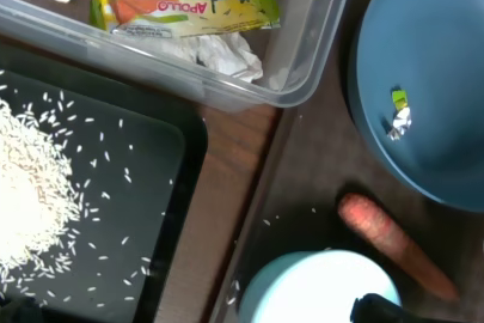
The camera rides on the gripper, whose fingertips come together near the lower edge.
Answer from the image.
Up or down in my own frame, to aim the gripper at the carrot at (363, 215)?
down

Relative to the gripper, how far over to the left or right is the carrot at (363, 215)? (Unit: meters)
right 0.13 meters

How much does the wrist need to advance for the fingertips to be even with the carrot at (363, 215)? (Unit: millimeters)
approximately 178 millimeters

